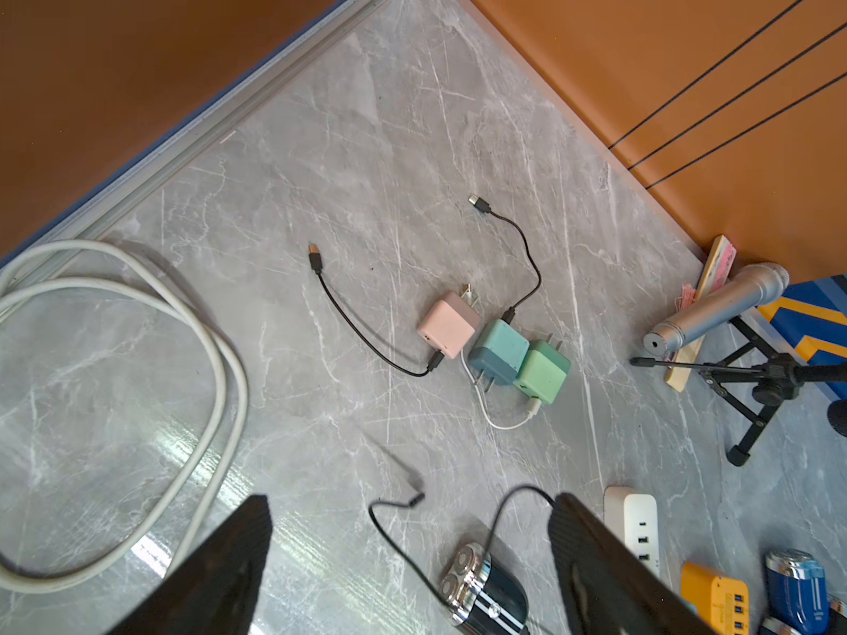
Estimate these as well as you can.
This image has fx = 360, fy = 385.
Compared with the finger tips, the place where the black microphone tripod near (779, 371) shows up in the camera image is higher.
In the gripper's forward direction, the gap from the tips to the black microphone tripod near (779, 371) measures 0.215m.
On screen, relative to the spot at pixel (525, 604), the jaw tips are higher.
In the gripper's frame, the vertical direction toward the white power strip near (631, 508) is down.
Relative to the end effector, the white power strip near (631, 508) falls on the right.
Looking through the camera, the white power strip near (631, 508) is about 0.339m away.
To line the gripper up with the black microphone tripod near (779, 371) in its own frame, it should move 0.349m right and 0.112m down.
